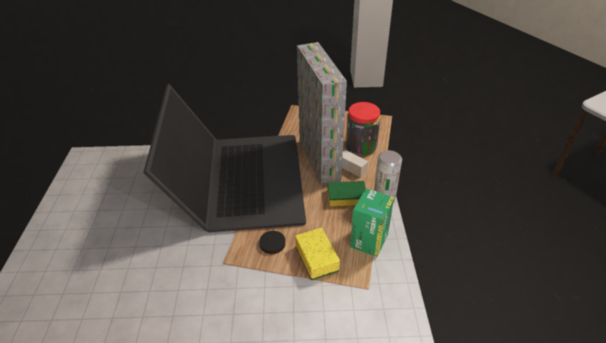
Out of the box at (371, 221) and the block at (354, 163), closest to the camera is the box.
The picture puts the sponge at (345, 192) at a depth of one hundred seven centimetres.
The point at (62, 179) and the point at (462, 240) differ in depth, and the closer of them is the point at (62, 179).
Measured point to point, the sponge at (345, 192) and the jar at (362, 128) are eighteen centimetres apart.
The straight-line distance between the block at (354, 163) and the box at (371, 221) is twenty-six centimetres.
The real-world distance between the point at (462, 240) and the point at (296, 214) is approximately one hundred thirty-three centimetres.
